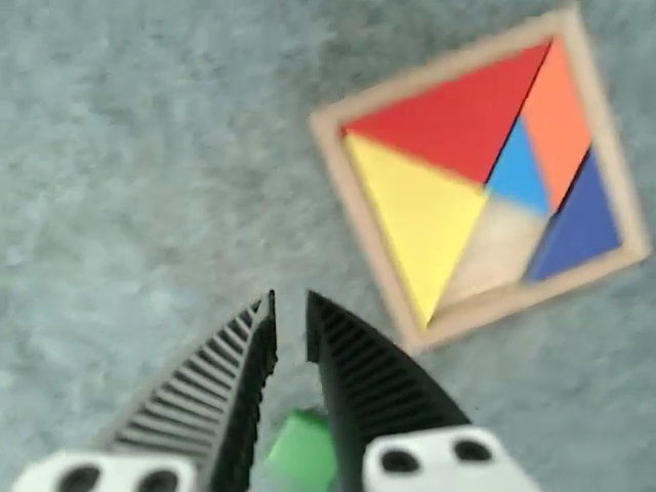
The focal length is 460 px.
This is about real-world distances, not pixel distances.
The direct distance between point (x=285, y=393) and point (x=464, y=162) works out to 13.4 cm.
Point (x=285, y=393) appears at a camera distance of 22.4 cm.
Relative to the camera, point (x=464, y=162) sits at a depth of 19.4 cm.
